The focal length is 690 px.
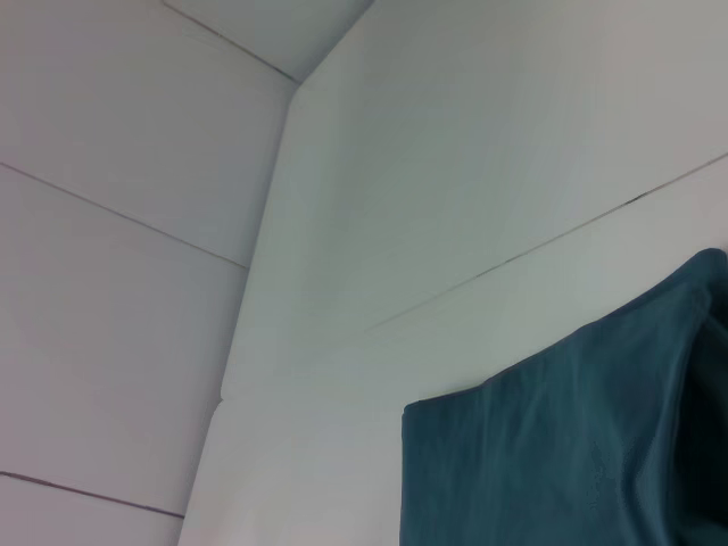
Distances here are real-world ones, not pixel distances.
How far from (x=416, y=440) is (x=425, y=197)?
258mm

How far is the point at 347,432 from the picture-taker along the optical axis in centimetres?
64.4

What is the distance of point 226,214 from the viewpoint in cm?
110.5

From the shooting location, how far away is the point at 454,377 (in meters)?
0.539

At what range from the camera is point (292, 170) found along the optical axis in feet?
3.615

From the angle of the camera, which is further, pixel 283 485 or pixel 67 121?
pixel 67 121

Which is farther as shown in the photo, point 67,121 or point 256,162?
point 256,162

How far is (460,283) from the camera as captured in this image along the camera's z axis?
1.914 ft

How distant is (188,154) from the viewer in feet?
3.606

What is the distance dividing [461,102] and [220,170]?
53.5 cm

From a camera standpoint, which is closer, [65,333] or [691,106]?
[691,106]

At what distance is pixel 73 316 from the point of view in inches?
36.58

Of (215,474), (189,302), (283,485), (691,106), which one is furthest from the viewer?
(189,302)

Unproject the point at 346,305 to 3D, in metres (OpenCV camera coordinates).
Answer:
(-0.027, 0.033, 0.752)

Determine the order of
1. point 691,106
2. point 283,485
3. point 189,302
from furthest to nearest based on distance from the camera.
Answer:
point 189,302 → point 283,485 → point 691,106

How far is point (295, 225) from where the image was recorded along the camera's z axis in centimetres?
99.0

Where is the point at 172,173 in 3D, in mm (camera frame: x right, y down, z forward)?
(-308, -158, 1073)

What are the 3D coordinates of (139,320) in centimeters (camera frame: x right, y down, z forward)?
(-32.6, 6.3, 97.5)

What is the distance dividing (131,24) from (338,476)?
83.2cm

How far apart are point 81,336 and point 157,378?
0.377 ft

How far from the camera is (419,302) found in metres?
0.627

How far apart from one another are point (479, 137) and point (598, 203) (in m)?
0.198

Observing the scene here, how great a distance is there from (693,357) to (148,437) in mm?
768
